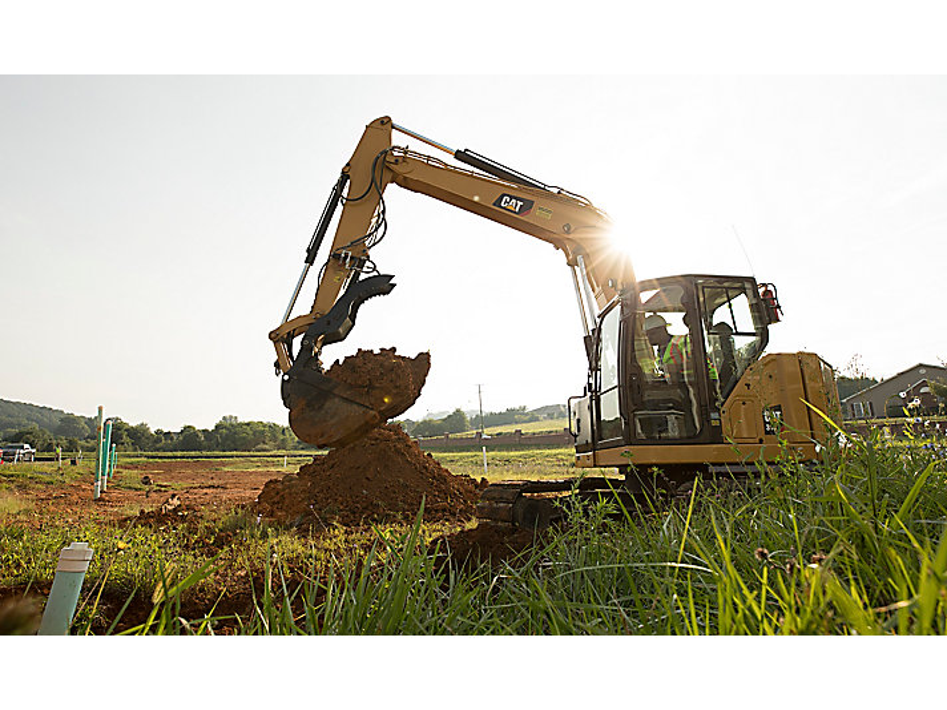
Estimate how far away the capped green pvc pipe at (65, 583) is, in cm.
147.4
